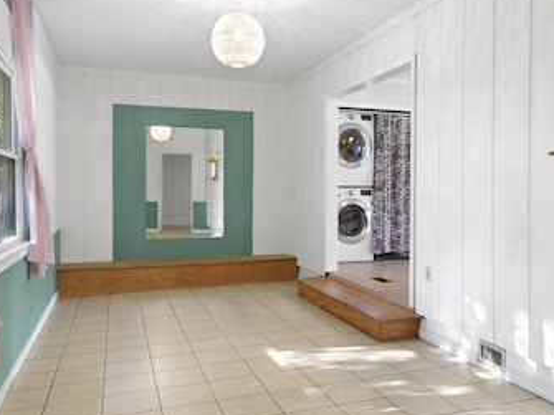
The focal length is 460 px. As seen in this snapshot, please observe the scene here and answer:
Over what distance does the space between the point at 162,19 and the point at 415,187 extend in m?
2.75

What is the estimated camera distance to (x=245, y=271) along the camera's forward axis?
20.5 feet

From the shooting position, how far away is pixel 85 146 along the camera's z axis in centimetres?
599

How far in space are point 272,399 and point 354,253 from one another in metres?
4.14

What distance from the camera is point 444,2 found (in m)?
3.51

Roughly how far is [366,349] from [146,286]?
10.5ft

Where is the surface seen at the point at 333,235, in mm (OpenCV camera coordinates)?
(692, 347, 5574)

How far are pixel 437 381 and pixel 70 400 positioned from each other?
7.54 ft

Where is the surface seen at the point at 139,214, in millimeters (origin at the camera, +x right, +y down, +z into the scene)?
(-1871, 94, 6273)

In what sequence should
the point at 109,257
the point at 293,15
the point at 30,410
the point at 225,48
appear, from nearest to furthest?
the point at 30,410
the point at 225,48
the point at 293,15
the point at 109,257

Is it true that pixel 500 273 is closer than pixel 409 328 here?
Yes

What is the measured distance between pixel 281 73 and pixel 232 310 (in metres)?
3.23

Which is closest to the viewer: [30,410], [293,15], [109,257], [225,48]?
[30,410]

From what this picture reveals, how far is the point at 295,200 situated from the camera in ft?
21.6

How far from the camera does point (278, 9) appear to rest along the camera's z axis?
4.02 metres

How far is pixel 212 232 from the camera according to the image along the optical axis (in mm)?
6594

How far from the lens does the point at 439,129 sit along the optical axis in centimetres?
361

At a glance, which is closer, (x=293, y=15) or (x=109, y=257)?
(x=293, y=15)

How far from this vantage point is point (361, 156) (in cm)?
666

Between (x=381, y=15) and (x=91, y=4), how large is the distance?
254 centimetres

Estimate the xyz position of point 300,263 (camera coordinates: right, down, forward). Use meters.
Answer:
(0.33, 0.79, 6.40)

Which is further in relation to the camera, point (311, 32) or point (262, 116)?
point (262, 116)

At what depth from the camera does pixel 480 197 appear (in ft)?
10.4
